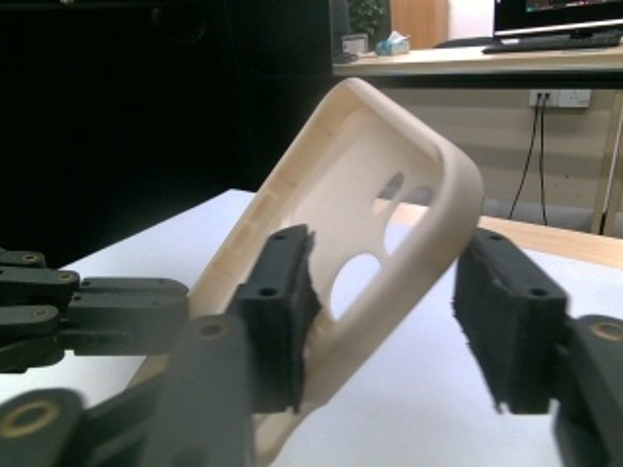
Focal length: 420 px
Depth estimate for the spot at [339, 150], please. Answer in m. Round it.
0.16 m.
Determine the distance from the spot at [232, 322] to the case at pixel [363, 183]. Answer in m. Round it.
0.08 m.
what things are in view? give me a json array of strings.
["beige plastic case with holes", "black gripper fingers", "white table surface", "desk", "monitor", "keyboard", "tissue box", "plant", "wall socket", "cables"]
Please tell me whether the spot at [232, 322] or the case at pixel [363, 183] is farther from the camera.
The case at pixel [363, 183].
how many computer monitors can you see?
just one
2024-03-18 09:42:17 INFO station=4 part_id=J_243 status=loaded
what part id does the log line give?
the part id in the log line is J_243.
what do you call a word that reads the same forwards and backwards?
it's called a palindrome, like 'level'.
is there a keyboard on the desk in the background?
yes, there's a dark keyboard on the desk at the back.
